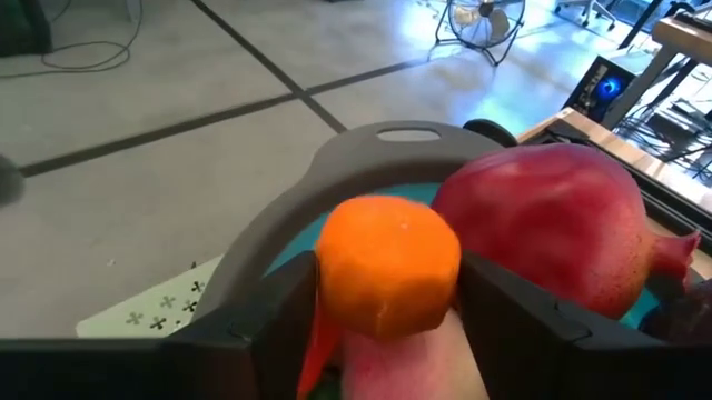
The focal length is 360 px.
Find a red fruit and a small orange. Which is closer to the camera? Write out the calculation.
Red fruit: pixel (540, 203), depth ≈ 11.9 cm
Small orange: pixel (386, 243), depth ≈ 9.3 cm
Depths: 9.3 < 11.9
Closer: small orange
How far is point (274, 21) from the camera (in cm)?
291.0
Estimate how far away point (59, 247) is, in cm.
130.7
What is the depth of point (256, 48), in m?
2.555
